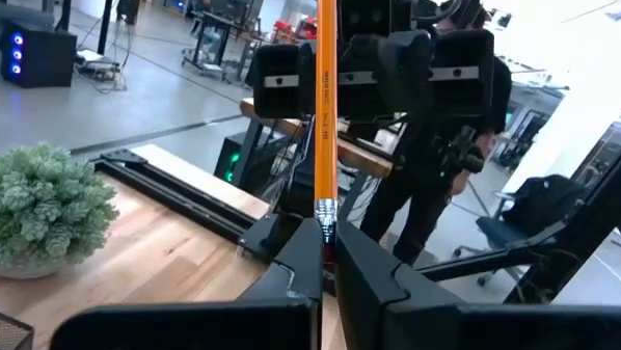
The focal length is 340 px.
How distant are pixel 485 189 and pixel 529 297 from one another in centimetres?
455.8

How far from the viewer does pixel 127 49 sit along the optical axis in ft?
15.123

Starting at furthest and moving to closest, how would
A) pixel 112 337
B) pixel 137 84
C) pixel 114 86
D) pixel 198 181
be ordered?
1. pixel 137 84
2. pixel 114 86
3. pixel 198 181
4. pixel 112 337

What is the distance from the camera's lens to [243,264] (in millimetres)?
543

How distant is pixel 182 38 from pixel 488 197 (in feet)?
17.199

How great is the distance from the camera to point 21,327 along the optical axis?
0.280 meters

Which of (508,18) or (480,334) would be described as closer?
(480,334)

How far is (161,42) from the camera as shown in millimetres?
5317

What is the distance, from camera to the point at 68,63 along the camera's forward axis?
2964 mm

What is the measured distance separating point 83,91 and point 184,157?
4.421ft

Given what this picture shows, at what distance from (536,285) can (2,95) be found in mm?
3426

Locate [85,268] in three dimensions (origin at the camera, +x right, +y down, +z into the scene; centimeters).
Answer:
(-28.6, 11.9, 41.8)

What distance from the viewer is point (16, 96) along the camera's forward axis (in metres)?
2.584

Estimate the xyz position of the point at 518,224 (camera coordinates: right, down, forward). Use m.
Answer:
(1.866, 0.448, 3.012)

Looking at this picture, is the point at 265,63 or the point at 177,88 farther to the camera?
the point at 177,88

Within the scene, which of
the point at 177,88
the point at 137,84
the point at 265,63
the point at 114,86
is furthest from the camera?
the point at 177,88

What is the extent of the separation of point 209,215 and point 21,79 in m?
3.118

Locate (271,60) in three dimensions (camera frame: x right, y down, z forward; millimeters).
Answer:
(-27, -79, 233)

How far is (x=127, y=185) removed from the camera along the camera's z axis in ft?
2.020

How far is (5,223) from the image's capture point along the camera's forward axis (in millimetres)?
312

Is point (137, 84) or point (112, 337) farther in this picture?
point (137, 84)

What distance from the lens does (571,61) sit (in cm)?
453.0

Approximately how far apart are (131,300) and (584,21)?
5812 mm
